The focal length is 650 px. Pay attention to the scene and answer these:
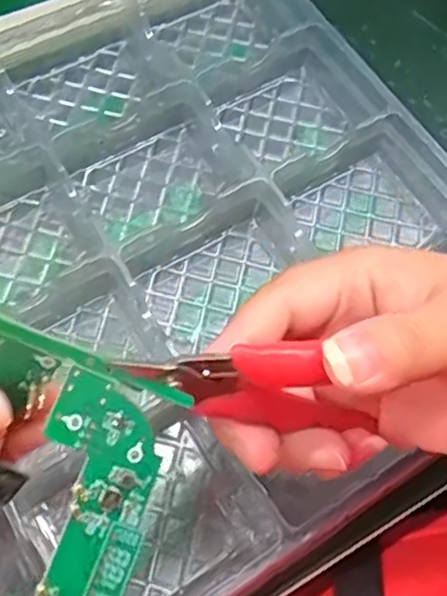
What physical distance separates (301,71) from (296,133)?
0.148 ft

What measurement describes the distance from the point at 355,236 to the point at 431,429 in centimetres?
14.5

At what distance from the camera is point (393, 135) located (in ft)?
1.219

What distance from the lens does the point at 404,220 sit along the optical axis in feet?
1.231

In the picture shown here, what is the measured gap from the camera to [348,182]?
0.378 m

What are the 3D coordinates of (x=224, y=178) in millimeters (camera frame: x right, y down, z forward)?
(1, -68, 369)

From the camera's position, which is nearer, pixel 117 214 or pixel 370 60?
pixel 117 214

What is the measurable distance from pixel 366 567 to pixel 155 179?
0.243 m

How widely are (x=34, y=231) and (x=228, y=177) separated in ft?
0.368

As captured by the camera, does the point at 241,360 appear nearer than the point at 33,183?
Yes

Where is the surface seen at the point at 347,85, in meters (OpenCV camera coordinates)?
(0.074, -0.127, 0.385)

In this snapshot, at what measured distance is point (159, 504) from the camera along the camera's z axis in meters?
0.301

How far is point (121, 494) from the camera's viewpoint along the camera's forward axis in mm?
160

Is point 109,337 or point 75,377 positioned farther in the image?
point 109,337

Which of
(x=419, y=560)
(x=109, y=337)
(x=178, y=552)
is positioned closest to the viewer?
(x=178, y=552)

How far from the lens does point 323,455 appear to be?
215 millimetres

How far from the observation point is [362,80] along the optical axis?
373 mm

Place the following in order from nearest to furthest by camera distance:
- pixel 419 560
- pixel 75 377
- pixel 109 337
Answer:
pixel 75 377
pixel 109 337
pixel 419 560

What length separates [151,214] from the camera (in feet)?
1.189

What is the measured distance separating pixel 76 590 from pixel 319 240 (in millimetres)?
249

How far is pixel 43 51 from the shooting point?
1.228 ft

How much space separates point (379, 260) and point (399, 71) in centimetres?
27.4

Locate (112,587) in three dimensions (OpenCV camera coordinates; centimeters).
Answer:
(-2.6, 6.8, 15.9)
